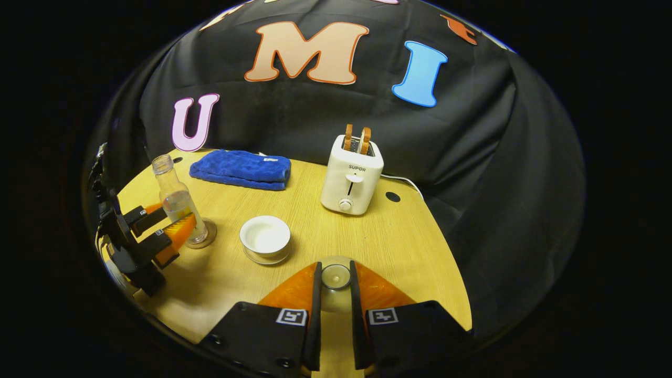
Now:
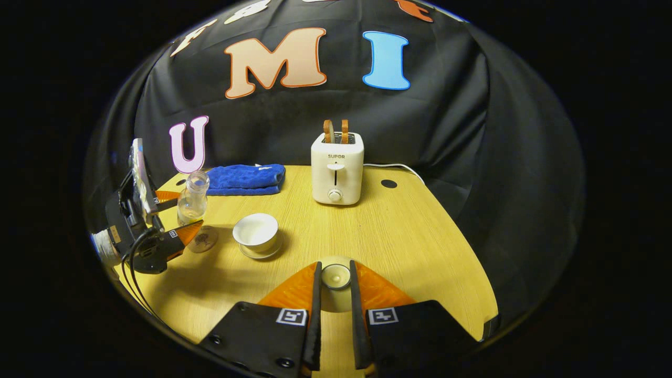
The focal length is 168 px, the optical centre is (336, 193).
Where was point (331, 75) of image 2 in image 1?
[361, 77]
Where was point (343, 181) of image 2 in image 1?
[356, 193]
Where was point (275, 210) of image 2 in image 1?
[280, 210]
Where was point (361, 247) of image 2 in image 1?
[366, 259]
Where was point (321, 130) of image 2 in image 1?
[338, 132]
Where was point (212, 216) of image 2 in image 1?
[211, 207]
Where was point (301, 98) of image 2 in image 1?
[323, 95]
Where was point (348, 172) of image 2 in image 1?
[364, 185]
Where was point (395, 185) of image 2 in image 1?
[398, 199]
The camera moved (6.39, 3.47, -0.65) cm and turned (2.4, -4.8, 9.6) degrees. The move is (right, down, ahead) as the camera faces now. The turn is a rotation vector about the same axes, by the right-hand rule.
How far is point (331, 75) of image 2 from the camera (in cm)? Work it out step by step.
In image 1: (361, 77)
Lens distortion: too large to triangulate
Estimated depth ≈ 43.4 cm
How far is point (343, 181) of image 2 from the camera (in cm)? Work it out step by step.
In image 1: (356, 193)
Lens distortion: small
With the camera's turn undone = (356, 193) rotated by (-2.4, 4.8, -9.6) degrees = (371, 195)
Disparity in x = 371 - 343 = 28 px
Pixels from centre = 371 - 336 = 35 px
Depth = (focal length · move right - pixels from centre · move ahead) / disparity = (168 · 6.39 - 35 · (-0.65)) / 28 = (1073.52 - (-22.75)) / 28 = 1096.27 / 28 = 39.2 cm
